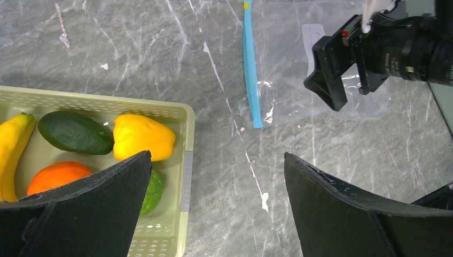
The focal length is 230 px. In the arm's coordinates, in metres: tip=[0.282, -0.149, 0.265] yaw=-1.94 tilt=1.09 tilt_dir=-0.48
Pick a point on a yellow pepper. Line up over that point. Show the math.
Yellow pepper: at (140, 134)
Where the gripper would land: (192, 168)
Gap right in the image ≈ -0.077 m
Gap up in the image ≈ 0.043 m
Image right, in the arm's axes = (cos(yaw), sin(yaw)) = (cos(-1.94), sin(-1.94)) = (-0.361, -0.933)
Image up, in the arm's axes = (-sin(yaw), cos(yaw)) = (0.933, -0.361)
Move = gap right × image right + gap up × image up = -0.077 × (-0.361, -0.933) + 0.043 × (0.933, -0.361) = (0.068, 0.056) m
Target = tip + move = (0.282, -0.149) + (0.068, 0.056) = (0.350, -0.093) m
Distance to move = √(0.068² + 0.056²) = 0.088 m
Lined up to begin with (within 0.02 m)? 0.088 ≥ 0.02, so no
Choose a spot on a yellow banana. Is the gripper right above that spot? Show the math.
Yellow banana: at (16, 128)
Where the gripper would land: (192, 168)
Gap right in the image ≈ -0.238 m
Gap up in the image ≈ 0.047 m
Image right, in the arm's axes = (cos(yaw), sin(yaw)) = (cos(-1.94), sin(-1.94)) = (-0.361, -0.933)
Image up, in the arm's axes = (-sin(yaw), cos(yaw)) = (0.933, -0.361)
Move = gap right × image right + gap up × image up = -0.238 × (-0.361, -0.933) + 0.047 × (0.933, -0.361) = (0.130, 0.205) m
Target = tip + move = (0.282, -0.149) + (0.130, 0.205) = (0.412, 0.056) m
Distance to move = √(0.130² + 0.205²) = 0.243 m
Lined up (within 0.02 m)? 0.243 ≥ 0.02, so no
